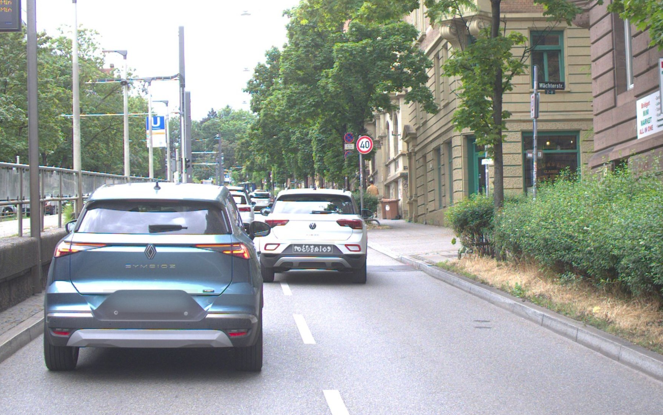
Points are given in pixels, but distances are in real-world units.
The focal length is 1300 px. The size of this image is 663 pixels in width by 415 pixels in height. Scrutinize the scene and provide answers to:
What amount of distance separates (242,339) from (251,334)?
0.26 ft

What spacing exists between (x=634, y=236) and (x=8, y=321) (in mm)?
6368

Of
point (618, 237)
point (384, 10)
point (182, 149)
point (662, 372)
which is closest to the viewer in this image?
point (662, 372)

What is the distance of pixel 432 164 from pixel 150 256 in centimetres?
4320

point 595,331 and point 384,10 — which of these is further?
point 384,10

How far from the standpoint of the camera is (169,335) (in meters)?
9.51

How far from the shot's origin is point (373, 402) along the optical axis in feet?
30.9

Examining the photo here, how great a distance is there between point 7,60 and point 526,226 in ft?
217

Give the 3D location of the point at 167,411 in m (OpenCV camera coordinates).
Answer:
(-1.14, 1.40, 9.04)

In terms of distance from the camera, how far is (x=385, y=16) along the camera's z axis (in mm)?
21006

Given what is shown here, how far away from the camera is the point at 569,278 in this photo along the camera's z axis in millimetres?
17142

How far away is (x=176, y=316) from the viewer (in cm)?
958

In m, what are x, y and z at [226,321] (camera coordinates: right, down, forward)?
(-0.77, 0.84, 9.62)

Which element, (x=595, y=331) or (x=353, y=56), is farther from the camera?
(x=353, y=56)

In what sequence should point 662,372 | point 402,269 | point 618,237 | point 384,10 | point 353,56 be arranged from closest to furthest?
point 662,372
point 618,237
point 384,10
point 402,269
point 353,56

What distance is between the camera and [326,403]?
9396mm

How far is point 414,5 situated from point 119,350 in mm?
10760

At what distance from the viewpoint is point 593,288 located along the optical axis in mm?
16025

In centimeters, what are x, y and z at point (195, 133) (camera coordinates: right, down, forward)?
(-656, -350, 6230)

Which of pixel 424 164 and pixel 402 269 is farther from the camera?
pixel 424 164

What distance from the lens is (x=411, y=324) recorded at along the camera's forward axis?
14966 millimetres

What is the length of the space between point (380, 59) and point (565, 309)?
30.4 m

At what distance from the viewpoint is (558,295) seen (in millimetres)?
16293
